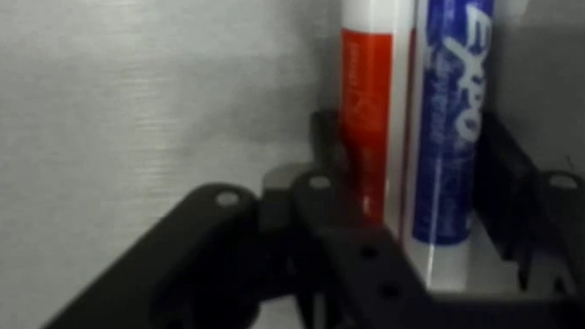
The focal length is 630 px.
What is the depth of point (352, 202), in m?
0.12
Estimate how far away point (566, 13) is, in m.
0.16
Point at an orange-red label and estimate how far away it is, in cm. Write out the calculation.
Position in the image: (366, 47)
Opposite edges: (339, 126), (388, 127)
Apparent size = sqrt((388 - 339)**2 + (127 - 126)**2) = 49 px
Actual size ~ 1.2 cm
Depth = focal length * actual size / apparent size = 630 * 1.2 / 49 = 15.4 cm
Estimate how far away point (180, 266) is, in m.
0.10
